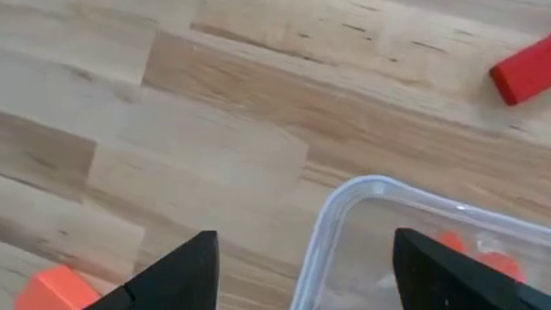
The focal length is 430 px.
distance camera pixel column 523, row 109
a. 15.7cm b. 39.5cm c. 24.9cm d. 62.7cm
c. 24.9cm
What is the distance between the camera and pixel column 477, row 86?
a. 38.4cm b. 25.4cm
b. 25.4cm
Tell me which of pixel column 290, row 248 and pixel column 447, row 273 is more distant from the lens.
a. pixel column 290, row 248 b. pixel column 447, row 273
a. pixel column 290, row 248
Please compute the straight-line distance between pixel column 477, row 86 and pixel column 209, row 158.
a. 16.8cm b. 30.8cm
a. 16.8cm
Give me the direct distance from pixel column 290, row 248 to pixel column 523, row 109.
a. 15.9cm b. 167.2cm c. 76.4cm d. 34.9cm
a. 15.9cm
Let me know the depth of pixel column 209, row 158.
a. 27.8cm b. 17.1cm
a. 27.8cm
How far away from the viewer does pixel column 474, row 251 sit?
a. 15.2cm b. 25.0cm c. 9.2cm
b. 25.0cm
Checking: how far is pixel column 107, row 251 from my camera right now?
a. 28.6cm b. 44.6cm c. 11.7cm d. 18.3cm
a. 28.6cm
